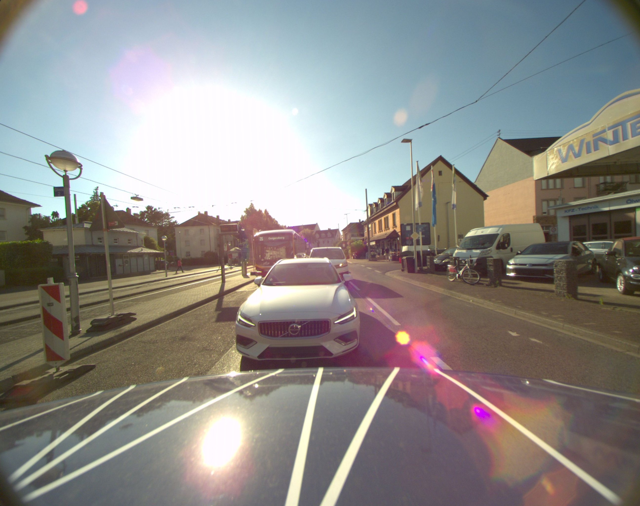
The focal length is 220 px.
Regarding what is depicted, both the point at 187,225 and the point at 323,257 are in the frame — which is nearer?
the point at 323,257

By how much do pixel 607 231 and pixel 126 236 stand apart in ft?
151

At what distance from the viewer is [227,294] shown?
31.8ft

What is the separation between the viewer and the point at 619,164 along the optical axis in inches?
274

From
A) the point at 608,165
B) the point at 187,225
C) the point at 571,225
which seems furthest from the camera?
the point at 187,225

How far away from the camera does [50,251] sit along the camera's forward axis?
65.4ft

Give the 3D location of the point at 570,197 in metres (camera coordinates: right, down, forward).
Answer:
(32.28, -7.51, 29.16)

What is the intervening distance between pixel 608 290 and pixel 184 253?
68596mm

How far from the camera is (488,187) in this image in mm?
36852

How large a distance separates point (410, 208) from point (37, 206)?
52.2 m

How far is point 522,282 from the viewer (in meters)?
9.17

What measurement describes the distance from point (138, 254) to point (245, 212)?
100ft

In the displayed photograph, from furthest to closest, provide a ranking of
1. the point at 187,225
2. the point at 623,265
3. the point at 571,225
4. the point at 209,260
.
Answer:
the point at 187,225 → the point at 209,260 → the point at 571,225 → the point at 623,265

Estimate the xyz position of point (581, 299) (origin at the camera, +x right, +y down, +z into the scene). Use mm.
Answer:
(7301, 1239, 6301)

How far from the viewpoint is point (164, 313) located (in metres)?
6.52

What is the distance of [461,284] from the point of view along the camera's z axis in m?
9.63

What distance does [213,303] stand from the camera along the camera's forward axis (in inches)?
328

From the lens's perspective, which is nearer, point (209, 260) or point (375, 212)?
point (375, 212)

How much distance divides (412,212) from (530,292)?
75.3 ft

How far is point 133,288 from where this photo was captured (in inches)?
563

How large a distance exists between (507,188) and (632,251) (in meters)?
33.0

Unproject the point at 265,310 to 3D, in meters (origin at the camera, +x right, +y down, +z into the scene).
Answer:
(-0.82, 0.80, 3.28)

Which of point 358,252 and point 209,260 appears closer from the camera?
point 358,252
